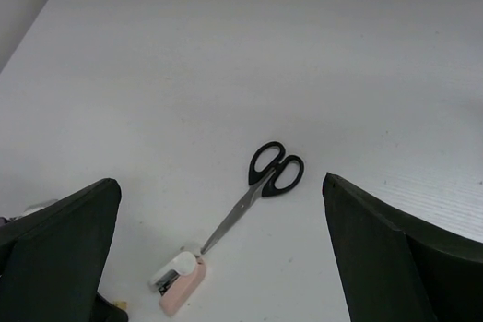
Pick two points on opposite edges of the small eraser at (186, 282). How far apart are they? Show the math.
Physical size ≈ 6.3 cm
Edge pixels: (164, 310), (204, 262)
Apparent size = √((204 - 164)² + (310 - 262)²) = 62 px
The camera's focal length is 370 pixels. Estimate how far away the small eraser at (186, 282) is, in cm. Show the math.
Distance from the camera = focal length × physical size / apparent size = 370 × 6.3 / 62 = 37.6 cm
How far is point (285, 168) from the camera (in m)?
0.424
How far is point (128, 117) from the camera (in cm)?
54.5
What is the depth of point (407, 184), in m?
0.374
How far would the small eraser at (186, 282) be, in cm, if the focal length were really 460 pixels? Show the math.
Distance from the camera = focal length × physical size / apparent size = 460 × 6.3 / 62 = 46.7 cm
